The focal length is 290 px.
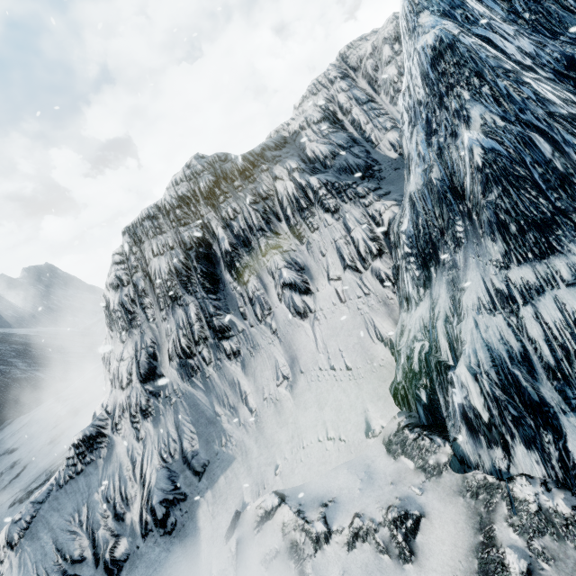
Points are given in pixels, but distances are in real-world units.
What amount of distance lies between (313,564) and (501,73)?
6.18 m

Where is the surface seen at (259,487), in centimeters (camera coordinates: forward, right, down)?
(402, -40, 278)

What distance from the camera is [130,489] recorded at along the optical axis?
4.57 m

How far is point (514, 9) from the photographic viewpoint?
14.8 ft

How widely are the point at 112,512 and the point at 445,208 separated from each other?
259 inches

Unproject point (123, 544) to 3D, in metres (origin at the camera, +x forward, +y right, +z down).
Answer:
(4.05, -2.31, 3.60)

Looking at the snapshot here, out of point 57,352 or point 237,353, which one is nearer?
point 237,353

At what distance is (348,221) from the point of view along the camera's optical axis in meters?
5.89

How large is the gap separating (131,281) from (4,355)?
2302cm

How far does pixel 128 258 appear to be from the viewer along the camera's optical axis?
6934 mm

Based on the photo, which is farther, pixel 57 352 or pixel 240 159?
pixel 57 352

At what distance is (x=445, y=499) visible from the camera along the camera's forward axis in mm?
2615

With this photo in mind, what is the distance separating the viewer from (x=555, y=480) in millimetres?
2148

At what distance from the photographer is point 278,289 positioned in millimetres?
5867

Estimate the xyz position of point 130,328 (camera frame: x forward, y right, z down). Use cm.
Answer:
(638, -350, 89)

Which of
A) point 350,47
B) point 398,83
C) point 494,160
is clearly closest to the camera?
point 494,160

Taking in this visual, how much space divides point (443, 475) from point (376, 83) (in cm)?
897

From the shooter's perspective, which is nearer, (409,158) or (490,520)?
(490,520)

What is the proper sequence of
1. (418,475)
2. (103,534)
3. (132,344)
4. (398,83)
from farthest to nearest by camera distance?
1. (398,83)
2. (132,344)
3. (103,534)
4. (418,475)

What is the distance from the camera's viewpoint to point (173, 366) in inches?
223

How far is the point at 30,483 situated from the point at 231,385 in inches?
316

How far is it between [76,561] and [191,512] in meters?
1.62

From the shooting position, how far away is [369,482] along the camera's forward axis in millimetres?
3225
